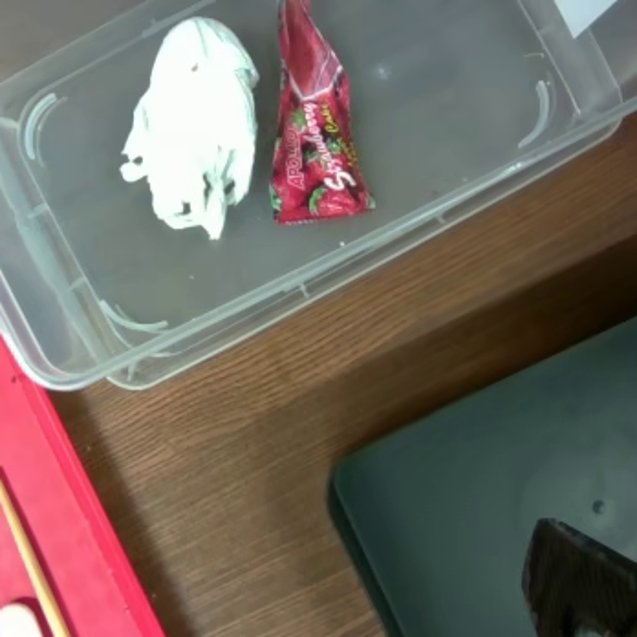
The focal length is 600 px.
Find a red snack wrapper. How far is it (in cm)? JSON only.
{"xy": [315, 183], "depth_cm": 31.1}
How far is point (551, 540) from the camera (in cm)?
8.8
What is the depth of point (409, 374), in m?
0.323
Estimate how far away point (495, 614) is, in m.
0.313
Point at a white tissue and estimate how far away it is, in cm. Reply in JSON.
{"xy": [194, 121], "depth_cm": 30.1}
